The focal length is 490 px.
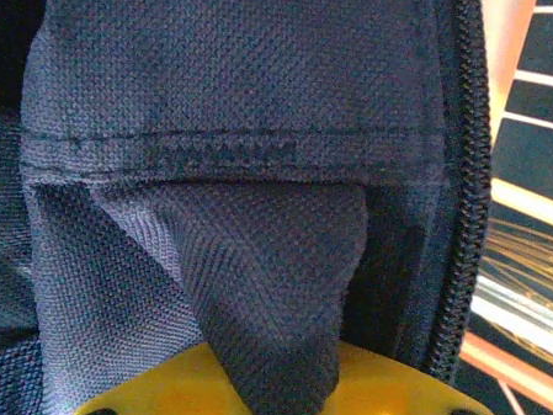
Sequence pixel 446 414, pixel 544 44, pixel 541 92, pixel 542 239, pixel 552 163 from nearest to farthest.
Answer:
pixel 446 414, pixel 544 44, pixel 541 92, pixel 552 163, pixel 542 239

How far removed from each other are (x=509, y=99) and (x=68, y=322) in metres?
0.490

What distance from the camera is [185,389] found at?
0.072 m

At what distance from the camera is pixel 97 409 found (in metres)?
0.064

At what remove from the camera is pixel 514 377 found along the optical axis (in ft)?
2.465

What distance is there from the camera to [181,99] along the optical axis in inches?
2.75

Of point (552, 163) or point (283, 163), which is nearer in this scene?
point (283, 163)

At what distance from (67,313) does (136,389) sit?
2.1cm

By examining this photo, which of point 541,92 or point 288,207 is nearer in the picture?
point 288,207

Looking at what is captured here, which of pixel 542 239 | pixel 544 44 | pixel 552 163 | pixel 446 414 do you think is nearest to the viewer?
pixel 446 414

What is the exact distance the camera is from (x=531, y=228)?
24.28 inches

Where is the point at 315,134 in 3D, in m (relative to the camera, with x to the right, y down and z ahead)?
(0.006, -0.011, 0.072)

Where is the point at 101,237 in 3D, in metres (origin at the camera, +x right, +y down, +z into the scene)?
(-0.029, 0.005, 0.079)

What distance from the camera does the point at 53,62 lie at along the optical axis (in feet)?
0.225

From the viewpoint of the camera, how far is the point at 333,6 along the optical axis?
0.246 ft

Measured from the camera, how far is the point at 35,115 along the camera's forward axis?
0.230 ft

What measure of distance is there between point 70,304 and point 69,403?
0.021m

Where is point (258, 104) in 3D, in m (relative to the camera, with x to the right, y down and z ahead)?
(-0.003, -0.015, 0.071)

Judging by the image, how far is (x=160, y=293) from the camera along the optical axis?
3.41 inches

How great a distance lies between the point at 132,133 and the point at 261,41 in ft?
0.077
